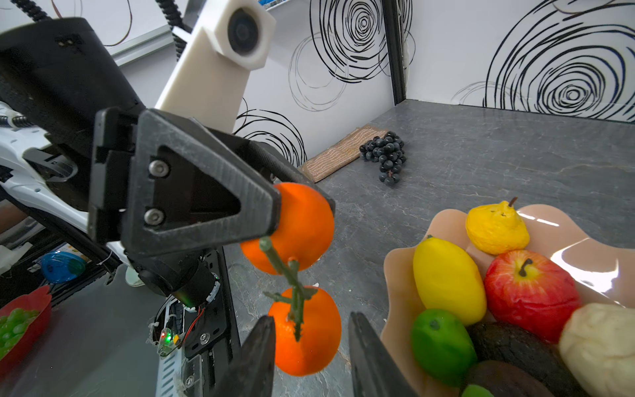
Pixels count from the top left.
**Question:** The surface at (550, 313) and the surface at (193, 233): which one is nearer to the camera?
(A) the surface at (193, 233)
(B) the surface at (550, 313)
**Answer:** A

**Question:** Along the viewing direction, how far away is the surface at (116, 72)?
(A) 108 millimetres
(B) 157 millimetres
**Answer:** B

**Question:** Tell me the distance between the camera and the surface at (273, 355).
(A) 89 millimetres
(B) 43 millimetres
(C) 21 millimetres
(D) 185 millimetres
**Answer:** A

**Question:** Which one is closer up, the surface at (239, 39) or the surface at (167, 200)?
(A) the surface at (167, 200)
(B) the surface at (239, 39)
**Answer:** A

**Question:** Tell me the distance between the camera and the surface at (206, 153).
(A) 19 millimetres
(B) 90 millimetres
(C) 32 millimetres
(D) 54 millimetres
**Answer:** B

**Question:** Say how far the surface at (116, 72) is from the surface at (206, 153).
(A) 134 millimetres
(B) 188 millimetres
**Answer:** A

